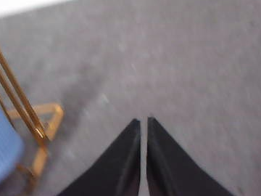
Relative to the gripper, the rack at (13,95) is on the left.
To be level with the rack at (13,95), the gripper must still advance 17.7 centimetres.
